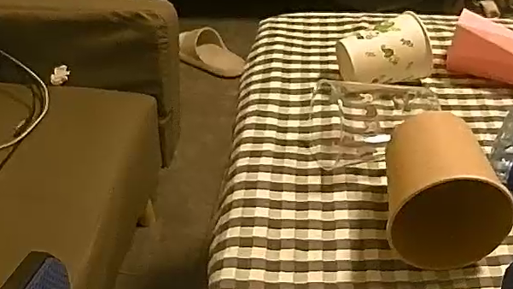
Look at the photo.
In OpenGL-style texture coordinates with v = 0 at the bottom of the image, which has the greater v, the white patterned cup at (396, 50) or the brown paper cup at (453, 211)?
A: the white patterned cup B: the brown paper cup
-> A
A graduated filter darkens the photo progressively toward its bottom edge. Which of the brown paper cup at (453, 211) or the white patterned cup at (396, 50) gets darkened more?
A: the brown paper cup B: the white patterned cup
-> A
